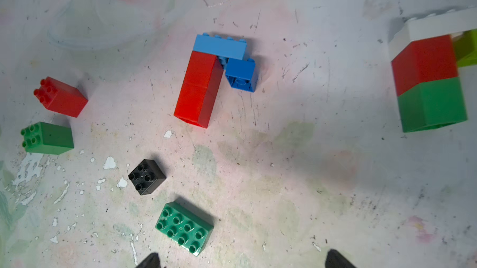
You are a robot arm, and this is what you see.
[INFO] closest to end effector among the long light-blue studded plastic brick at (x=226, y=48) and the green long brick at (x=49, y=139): the long light-blue studded plastic brick
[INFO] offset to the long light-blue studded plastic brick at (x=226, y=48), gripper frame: left by 0.016 m, up by 0.099 m, forward by 0.177 m
